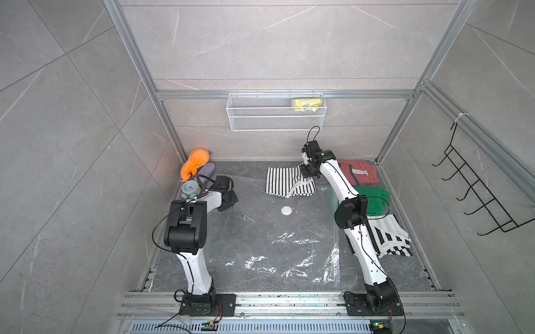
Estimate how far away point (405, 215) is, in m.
1.056
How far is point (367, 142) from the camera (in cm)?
117.7
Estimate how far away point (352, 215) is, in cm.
72.3
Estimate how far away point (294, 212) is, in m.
1.004
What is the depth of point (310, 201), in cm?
104.2
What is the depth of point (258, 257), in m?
0.846
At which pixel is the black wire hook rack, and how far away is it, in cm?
(474, 183), 68.6 cm
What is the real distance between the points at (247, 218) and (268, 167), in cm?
34.5
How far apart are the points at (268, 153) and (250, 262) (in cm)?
64.1
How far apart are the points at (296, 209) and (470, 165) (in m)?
0.680
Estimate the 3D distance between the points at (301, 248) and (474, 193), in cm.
64.3
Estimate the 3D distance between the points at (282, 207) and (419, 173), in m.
0.663
